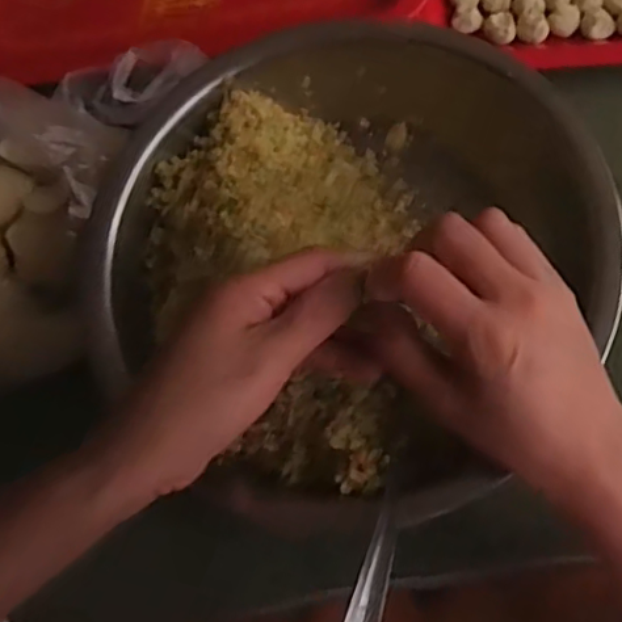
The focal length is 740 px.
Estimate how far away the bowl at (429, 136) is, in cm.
43.1
